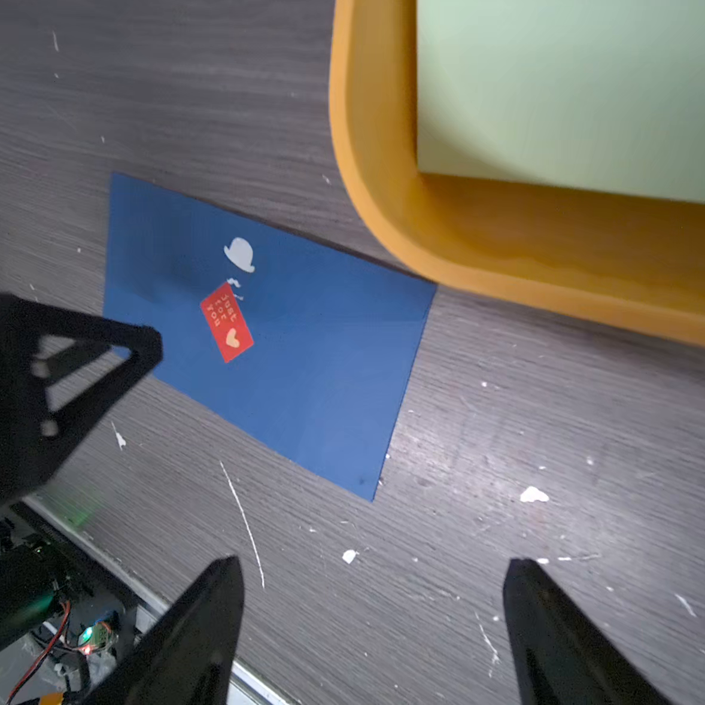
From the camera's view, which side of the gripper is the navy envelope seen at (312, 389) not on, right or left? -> right
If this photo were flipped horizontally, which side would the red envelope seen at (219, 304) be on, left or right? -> right
